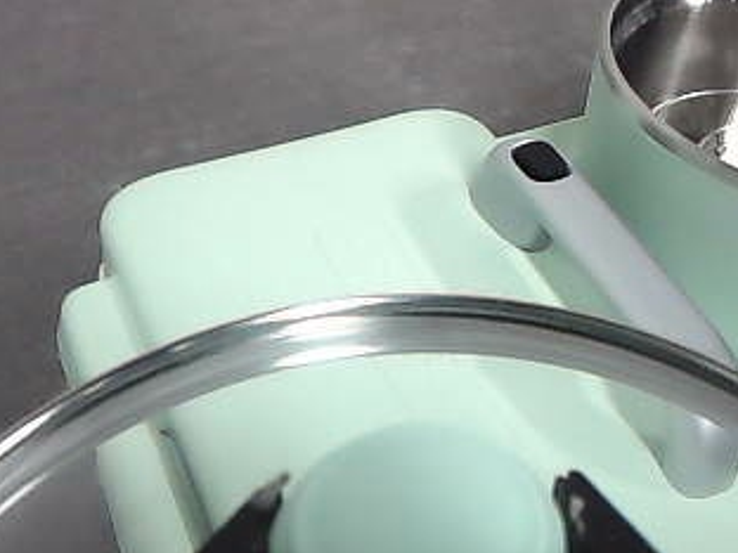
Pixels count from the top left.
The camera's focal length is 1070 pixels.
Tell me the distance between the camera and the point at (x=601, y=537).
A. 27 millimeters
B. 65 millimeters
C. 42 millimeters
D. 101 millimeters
D
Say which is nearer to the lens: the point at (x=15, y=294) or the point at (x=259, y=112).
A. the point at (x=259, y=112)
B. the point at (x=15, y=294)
B
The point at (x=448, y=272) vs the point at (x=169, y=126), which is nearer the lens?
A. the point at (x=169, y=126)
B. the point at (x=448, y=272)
B
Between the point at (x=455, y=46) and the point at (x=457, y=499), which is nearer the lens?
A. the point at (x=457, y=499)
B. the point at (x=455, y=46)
A
